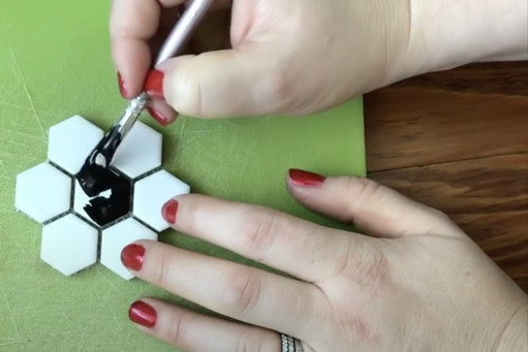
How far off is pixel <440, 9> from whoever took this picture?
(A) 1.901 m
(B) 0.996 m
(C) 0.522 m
C
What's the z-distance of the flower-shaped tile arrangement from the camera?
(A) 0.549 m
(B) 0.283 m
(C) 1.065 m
A
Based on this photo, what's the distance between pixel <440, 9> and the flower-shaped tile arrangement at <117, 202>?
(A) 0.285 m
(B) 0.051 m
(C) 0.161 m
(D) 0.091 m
C
